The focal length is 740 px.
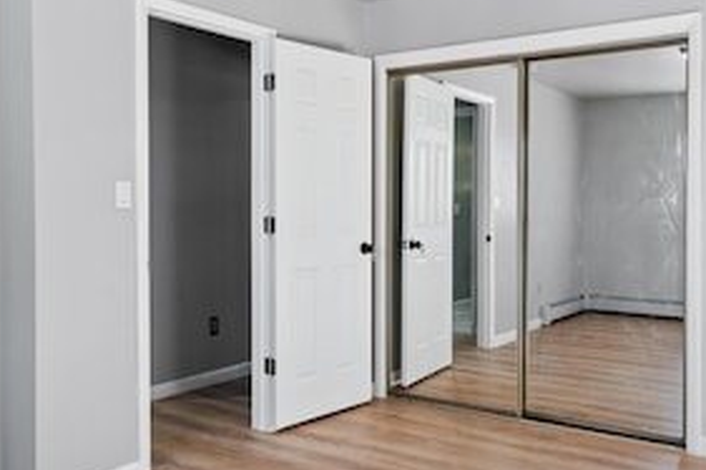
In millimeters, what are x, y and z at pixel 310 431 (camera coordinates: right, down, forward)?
(-212, 1046, 4047)

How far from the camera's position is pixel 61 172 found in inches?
121

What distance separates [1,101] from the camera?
309 cm

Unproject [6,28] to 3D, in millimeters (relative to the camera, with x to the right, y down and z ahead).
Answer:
(-1362, -823, 3061)

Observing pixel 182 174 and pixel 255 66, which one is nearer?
pixel 255 66

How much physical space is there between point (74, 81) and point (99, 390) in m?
1.29

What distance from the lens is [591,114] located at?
4049 mm

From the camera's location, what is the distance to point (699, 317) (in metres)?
3.45

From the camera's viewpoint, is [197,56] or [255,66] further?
[197,56]

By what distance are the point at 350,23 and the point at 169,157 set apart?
56.6 inches

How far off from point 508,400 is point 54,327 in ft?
8.26

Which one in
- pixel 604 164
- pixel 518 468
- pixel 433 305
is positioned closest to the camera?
pixel 518 468

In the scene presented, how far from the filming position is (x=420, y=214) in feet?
15.3

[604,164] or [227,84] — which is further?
[227,84]

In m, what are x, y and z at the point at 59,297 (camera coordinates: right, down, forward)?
(-1.16, 0.25, 3.09)

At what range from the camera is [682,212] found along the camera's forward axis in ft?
12.1

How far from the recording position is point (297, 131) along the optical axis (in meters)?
4.03

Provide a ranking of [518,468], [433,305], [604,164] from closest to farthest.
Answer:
[518,468], [604,164], [433,305]

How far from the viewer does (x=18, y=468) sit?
10.2ft

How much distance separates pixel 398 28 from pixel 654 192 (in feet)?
6.05

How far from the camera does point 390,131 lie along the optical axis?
15.2 ft

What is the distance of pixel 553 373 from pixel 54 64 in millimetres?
3079

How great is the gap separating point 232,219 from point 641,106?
284 centimetres
